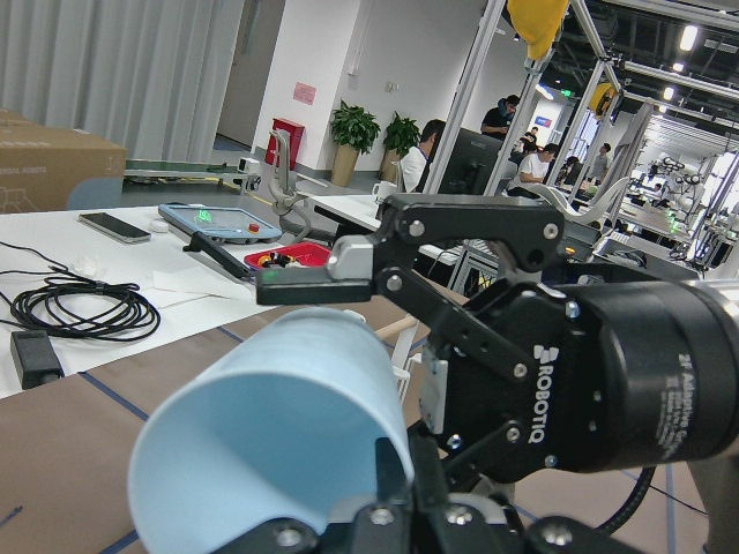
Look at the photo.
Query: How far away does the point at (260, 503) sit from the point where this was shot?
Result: 18.2cm
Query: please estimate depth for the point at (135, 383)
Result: 67.7cm
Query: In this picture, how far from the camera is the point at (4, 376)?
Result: 72.2cm
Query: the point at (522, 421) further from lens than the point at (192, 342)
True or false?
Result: false
